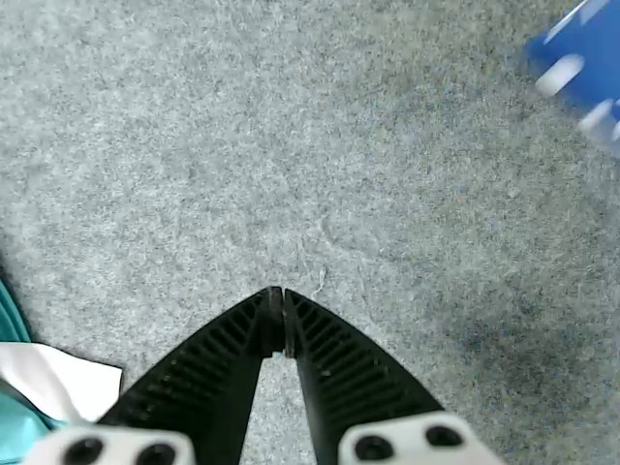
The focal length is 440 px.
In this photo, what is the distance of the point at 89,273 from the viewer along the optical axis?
230mm

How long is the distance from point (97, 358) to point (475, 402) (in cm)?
19.9

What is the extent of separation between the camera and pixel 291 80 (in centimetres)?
20.6

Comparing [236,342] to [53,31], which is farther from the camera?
[53,31]

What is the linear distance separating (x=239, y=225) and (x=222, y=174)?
1.03 inches

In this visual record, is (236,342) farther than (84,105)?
No

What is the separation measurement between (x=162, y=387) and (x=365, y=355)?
0.145ft

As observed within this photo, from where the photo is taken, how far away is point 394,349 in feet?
0.732

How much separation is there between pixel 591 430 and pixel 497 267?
0.101m

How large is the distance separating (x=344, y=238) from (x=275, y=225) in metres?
0.034

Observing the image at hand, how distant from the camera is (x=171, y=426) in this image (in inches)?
3.18

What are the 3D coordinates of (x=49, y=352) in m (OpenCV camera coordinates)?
(-0.134, 0.067, 0.239)

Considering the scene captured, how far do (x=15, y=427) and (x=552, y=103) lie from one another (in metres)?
0.297

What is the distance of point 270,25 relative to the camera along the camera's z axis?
20.2 centimetres

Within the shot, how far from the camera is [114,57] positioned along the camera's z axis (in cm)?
21.1

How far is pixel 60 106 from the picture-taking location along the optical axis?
0.217 metres

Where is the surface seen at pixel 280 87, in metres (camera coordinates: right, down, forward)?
(-0.008, -0.065, 0.206)

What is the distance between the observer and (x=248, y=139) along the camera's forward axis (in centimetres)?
21.1

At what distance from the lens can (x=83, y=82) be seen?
0.702ft

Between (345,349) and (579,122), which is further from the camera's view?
(579,122)

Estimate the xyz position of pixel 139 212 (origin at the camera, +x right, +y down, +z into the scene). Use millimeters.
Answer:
(-80, -8, 222)
